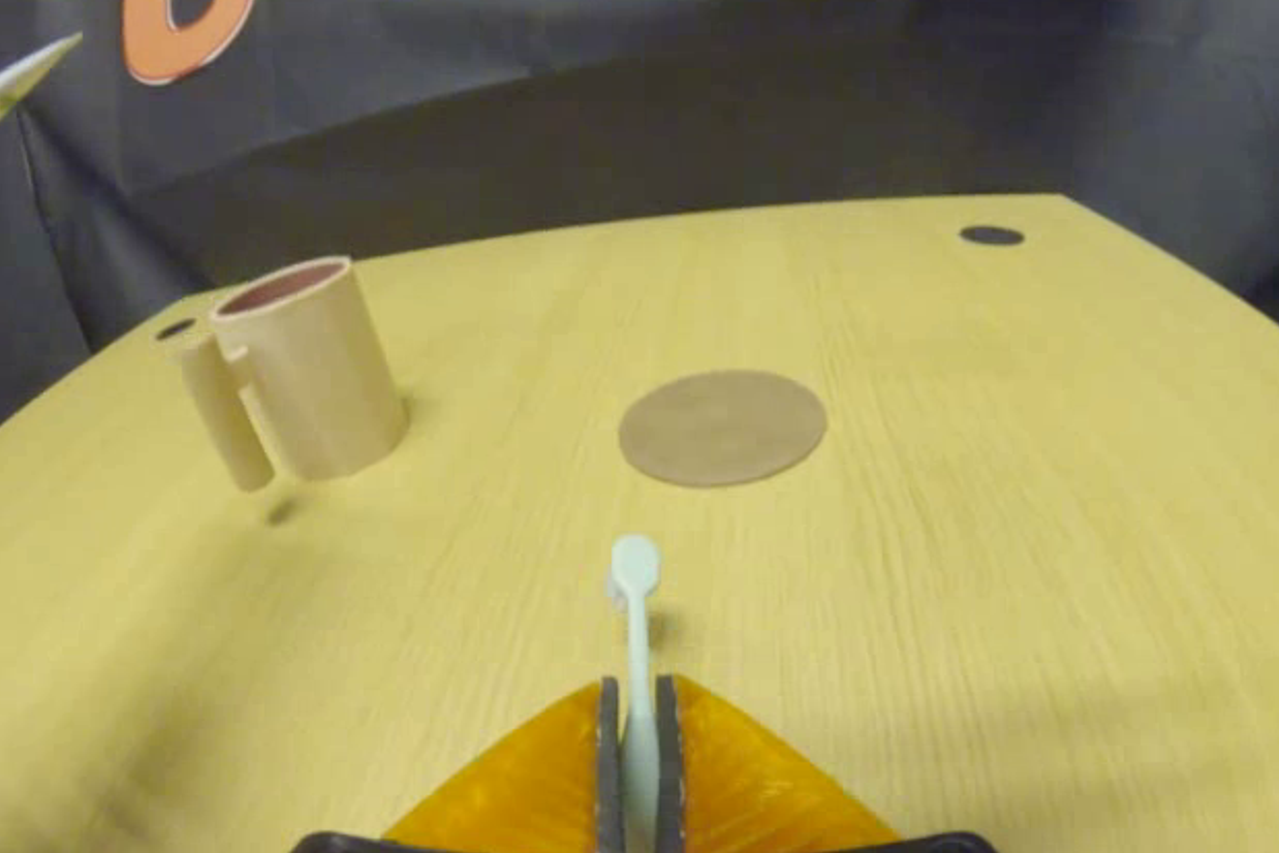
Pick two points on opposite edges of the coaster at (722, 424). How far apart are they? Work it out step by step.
Real size ≈ 9.7 cm
Edge pixels: (618, 429), (825, 429)
Size in pixels = 825 - 618 = 207 px
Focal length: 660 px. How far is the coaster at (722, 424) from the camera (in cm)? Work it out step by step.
Depth = focal length · real size / size in pixels = 660 · 9.7 / 207 = 30.9 cm
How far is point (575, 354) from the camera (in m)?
0.40
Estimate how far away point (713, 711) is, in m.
0.12
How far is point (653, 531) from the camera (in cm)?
24.4
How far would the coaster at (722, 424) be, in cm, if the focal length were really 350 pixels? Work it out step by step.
Depth = focal length · real size / size in pixels = 350 · 9.7 / 207 = 16.4 cm
